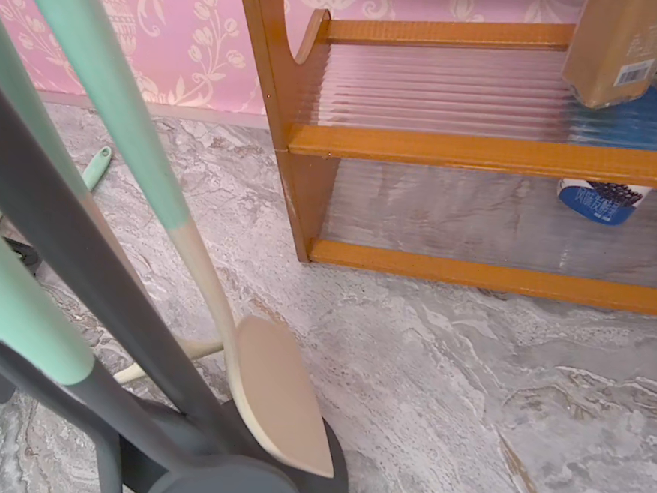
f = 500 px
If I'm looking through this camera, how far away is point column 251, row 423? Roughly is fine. About 257 mm.
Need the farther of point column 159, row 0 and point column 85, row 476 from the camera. Point column 159, row 0.
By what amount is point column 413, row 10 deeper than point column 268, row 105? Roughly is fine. About 157 mm.
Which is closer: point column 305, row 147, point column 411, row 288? Point column 305, row 147.
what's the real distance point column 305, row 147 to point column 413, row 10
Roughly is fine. About 215 mm.
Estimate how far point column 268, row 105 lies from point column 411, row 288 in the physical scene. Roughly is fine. About 223 mm.
